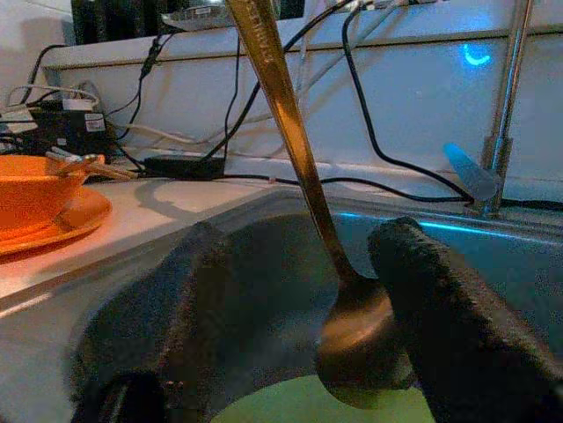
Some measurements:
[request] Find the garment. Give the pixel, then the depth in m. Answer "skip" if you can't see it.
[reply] skip
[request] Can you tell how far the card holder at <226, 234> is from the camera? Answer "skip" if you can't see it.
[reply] skip
[request] Is there a long spoon in view?
[reply] Yep
[request] Compared with the spot at <553, 170>, is the spot at <322, 152> closer to the camera?
[reply] Nope
